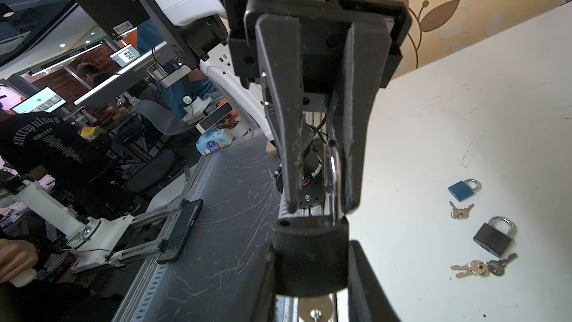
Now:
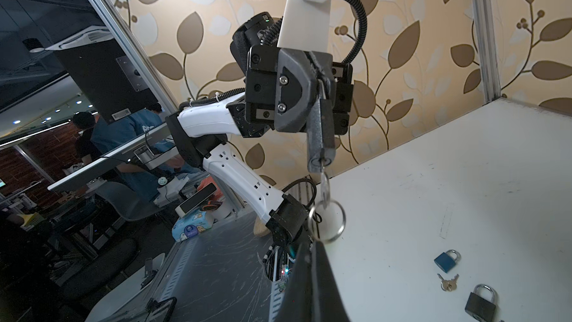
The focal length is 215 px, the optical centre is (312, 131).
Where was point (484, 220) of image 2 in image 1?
[521, 150]
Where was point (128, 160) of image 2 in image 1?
[145, 79]
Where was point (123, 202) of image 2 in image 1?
[159, 119]
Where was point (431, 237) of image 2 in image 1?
[450, 164]
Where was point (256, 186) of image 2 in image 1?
[262, 102]
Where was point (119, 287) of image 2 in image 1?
[168, 186]
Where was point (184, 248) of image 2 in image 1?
[209, 160]
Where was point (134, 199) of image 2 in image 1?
[168, 117]
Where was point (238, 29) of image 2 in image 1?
out of view
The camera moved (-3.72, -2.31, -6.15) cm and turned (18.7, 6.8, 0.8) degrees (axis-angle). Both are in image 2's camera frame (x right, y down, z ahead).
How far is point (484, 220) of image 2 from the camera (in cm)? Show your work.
In image 1: (521, 150)
Lens distortion: small
Without the rotation = (521, 150) rotated by (-18.7, -6.8, -0.8) degrees = (491, 217)
Disparity in x = 491 - 484 = 7 px, too small to triangulate
Estimated depth: about 42.6 cm
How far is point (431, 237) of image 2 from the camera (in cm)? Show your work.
In image 1: (450, 164)
Lens distortion: small, but non-square pixels can throw off triangulation
Estimated depth: about 44.6 cm
